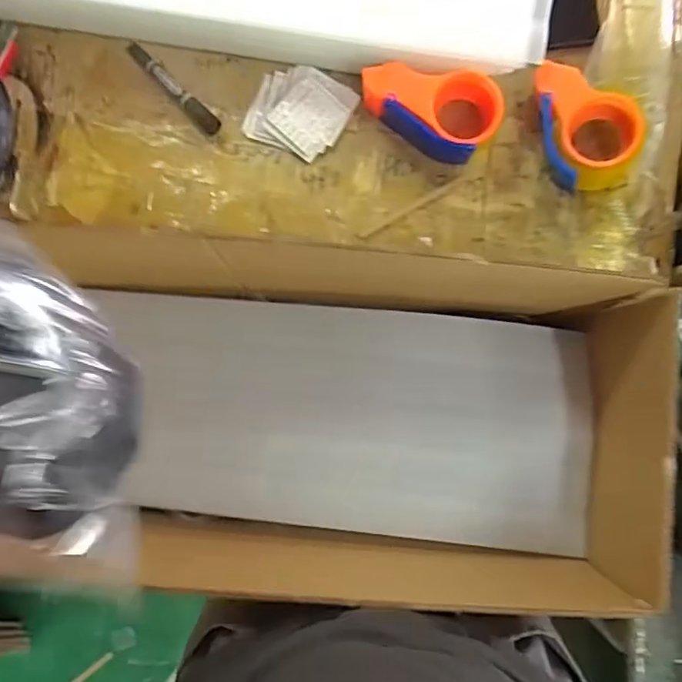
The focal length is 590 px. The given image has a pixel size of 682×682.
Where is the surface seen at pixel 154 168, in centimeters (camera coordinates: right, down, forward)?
(-21.5, -19.8, 68.1)

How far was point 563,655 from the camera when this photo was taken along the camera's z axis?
57.6 centimetres

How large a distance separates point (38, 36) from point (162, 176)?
0.218 meters

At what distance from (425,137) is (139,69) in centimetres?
33.9

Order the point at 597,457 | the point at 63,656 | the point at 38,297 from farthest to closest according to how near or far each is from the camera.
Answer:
the point at 63,656 → the point at 597,457 → the point at 38,297

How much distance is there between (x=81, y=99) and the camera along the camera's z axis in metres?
0.691

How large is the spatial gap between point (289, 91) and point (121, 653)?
1283 millimetres

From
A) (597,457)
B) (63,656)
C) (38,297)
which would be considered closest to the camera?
(38,297)

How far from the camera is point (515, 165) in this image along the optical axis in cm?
68.3

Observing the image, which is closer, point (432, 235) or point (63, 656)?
point (432, 235)

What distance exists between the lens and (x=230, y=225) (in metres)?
0.680

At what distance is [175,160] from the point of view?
684 mm

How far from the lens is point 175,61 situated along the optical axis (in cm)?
68.8

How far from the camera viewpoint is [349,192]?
68.3 centimetres

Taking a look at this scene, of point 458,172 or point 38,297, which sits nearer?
point 38,297

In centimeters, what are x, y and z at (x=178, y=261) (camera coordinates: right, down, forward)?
(-16.8, -8.2, 61.3)

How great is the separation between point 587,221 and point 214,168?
0.430m

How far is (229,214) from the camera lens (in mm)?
681

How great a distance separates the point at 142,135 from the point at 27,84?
14.7cm

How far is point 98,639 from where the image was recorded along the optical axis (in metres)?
1.343

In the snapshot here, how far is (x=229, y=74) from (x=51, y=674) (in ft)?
4.432

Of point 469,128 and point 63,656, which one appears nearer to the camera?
point 469,128

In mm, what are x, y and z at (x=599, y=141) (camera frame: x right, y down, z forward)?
(284, -220, 651)
